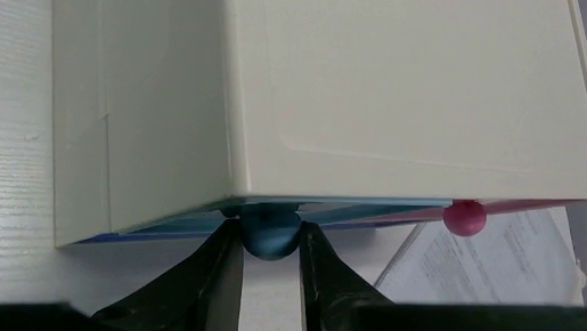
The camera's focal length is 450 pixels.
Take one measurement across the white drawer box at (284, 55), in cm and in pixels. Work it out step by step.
Actual span: about 26.6 cm
Opposite edges: (55, 74), (582, 31)
Span in pixels = sqrt((582 - 55)^2 + (74 - 31)^2) = 529 px
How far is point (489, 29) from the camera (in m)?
0.169
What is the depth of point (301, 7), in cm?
10.6
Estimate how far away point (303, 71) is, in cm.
10.2
